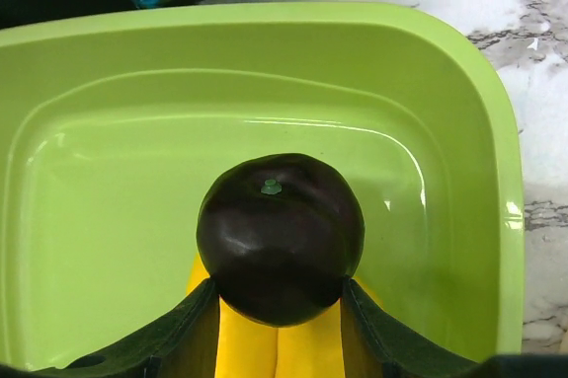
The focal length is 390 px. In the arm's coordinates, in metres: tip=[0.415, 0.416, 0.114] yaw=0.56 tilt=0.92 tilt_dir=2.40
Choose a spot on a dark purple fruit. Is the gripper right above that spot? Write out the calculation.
Dark purple fruit: pixel (280, 237)
Spot straight below the gripper: (283, 290)
Gap right in the picture ≈ 0.008 m
Gap up in the picture ≈ 0.021 m
Picture right, in the arm's axes = (cos(yaw), sin(yaw)) = (cos(0.56), sin(0.56)) = (0.847, 0.531)
Picture up, in the arm's axes = (-sin(yaw), cos(yaw)) = (-0.531, 0.847)
Move = gap right · picture right + gap up · picture up = 0.008 · (0.847, 0.531) + 0.021 · (-0.531, 0.847) = (-0.004, 0.022) m
Goal = tip + move = (0.415, 0.416) + (-0.004, 0.022) = (0.411, 0.438) m
Length of the move = √((-0.004)² + 0.022²) = 0.022 m
Lined up (within 0.02 m)? 0.022 ≥ 0.02, so no
